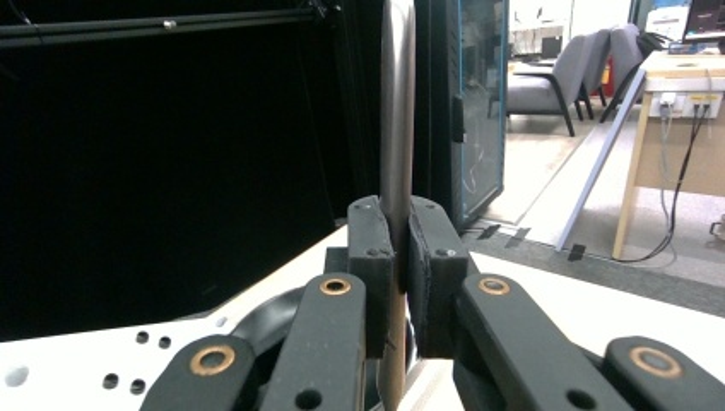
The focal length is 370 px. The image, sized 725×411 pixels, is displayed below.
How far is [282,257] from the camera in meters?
1.493

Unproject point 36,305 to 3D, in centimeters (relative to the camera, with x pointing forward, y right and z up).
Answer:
(92.7, -81.5, -25.2)

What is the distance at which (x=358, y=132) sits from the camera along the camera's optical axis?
156.5cm

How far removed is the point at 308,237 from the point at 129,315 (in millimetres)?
701

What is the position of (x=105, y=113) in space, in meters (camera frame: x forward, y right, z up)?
(0.945, -0.656, 0.234)

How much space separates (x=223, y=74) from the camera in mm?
1146

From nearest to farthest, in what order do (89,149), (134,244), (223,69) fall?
(89,149) → (134,244) → (223,69)

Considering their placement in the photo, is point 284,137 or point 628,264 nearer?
point 284,137

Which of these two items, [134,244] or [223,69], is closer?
[134,244]

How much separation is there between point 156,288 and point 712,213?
2.383 meters

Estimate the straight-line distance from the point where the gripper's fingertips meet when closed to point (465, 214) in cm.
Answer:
175.2

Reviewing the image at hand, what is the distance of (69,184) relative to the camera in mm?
926

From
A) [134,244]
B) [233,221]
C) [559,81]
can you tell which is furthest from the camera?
[559,81]

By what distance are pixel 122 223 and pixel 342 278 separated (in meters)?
1.162

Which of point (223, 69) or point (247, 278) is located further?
point (247, 278)

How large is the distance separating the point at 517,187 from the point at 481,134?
0.699 m

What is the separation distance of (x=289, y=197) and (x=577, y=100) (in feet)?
10.107

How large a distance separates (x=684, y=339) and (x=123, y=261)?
1.206 m

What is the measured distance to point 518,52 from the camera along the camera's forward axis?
4.612m

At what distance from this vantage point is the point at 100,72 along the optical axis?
916mm

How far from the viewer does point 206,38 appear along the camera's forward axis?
1.081 m

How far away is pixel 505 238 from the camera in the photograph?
5.854 ft

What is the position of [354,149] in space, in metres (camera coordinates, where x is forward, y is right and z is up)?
(1.606, -0.027, 0.239)

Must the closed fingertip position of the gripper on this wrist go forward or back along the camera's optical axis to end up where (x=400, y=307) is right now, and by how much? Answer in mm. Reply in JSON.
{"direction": "back", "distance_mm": 19}

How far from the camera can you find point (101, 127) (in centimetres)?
94.8

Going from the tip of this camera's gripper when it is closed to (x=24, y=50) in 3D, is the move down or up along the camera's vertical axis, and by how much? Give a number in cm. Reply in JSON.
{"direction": "up", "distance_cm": 34.6}

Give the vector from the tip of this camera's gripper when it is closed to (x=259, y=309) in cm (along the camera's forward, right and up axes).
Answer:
(34.9, -13.5, -12.2)
